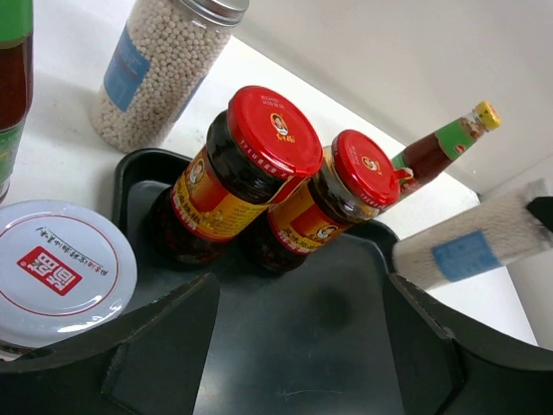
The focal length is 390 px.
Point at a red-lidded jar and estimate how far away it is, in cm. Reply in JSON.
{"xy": [262, 149], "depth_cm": 21.1}
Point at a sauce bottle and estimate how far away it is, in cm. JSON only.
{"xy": [434, 152], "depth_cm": 44.8}
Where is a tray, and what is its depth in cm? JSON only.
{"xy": [300, 386], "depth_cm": 32.0}
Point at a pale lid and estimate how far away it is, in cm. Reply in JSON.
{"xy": [67, 261], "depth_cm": 15.7}
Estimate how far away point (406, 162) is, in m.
0.468
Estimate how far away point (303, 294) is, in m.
0.372
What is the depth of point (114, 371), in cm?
7.4
